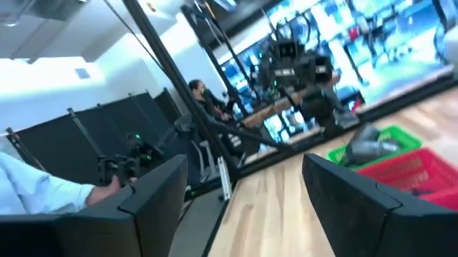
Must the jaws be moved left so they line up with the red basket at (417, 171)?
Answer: no
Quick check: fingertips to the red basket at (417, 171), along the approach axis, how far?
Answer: 24.0 cm
